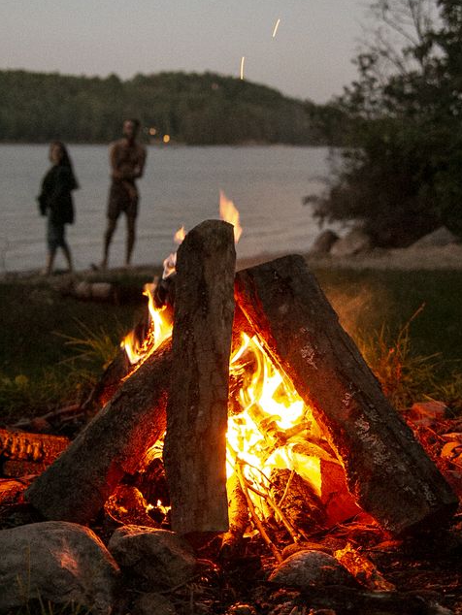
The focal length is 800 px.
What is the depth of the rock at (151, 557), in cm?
299.5
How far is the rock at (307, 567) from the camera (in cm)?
294.7
